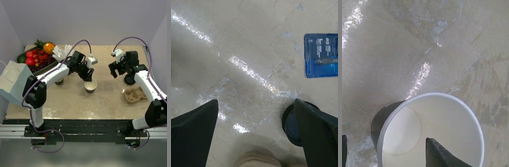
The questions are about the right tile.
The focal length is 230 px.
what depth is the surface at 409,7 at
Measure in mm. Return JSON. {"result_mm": 279}
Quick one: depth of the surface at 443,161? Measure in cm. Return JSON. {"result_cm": 9.9}
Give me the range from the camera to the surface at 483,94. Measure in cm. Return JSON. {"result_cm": 31.5}
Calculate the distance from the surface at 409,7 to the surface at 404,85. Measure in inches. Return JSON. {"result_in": 3.7}
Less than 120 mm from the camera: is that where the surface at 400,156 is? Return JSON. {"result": false}
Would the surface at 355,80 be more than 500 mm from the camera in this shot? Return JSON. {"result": false}
